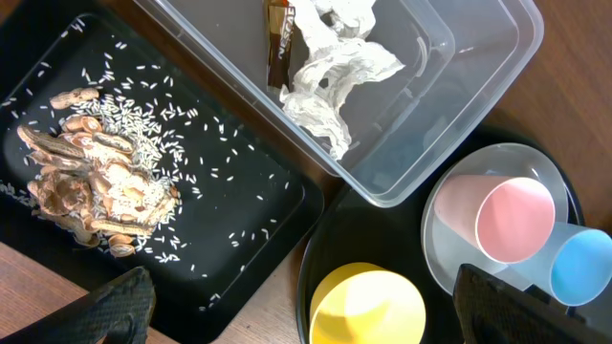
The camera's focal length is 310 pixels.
| the brown wrapper vs the black tray at (366,233) nearest fingers | the brown wrapper |
